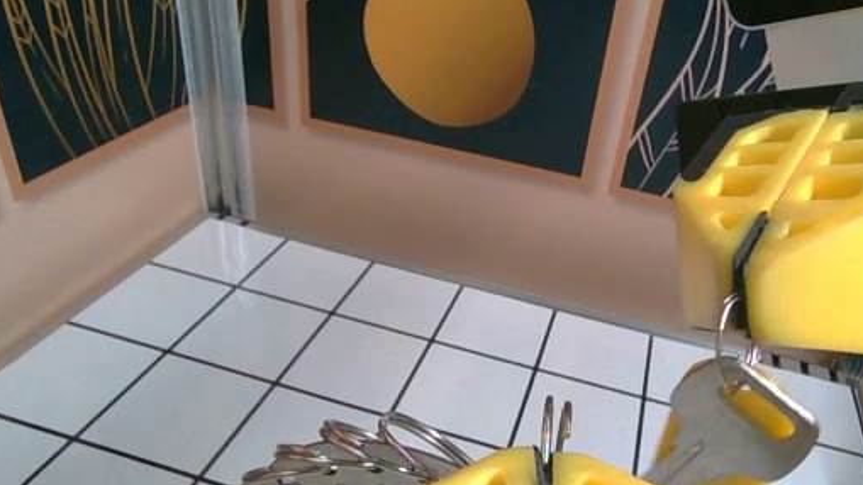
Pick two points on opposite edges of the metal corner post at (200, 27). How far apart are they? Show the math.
True size: about 5.4 cm
Edges: (180, 29), (236, 24)
Size in the image = sqrt((236 - 180)^2 + (29 - 24)^2) = 56 px
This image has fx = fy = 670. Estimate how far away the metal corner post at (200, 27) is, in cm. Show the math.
Distance from the camera = focal length * true size / size in the image = 670 * 5.4 / 56 = 64.6 cm
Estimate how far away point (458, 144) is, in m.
0.72
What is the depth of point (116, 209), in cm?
65.0
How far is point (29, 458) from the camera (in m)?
0.46
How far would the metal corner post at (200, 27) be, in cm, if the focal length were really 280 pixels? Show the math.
Distance from the camera = focal length * true size / size in the image = 280 * 5.4 / 56 = 27.0 cm
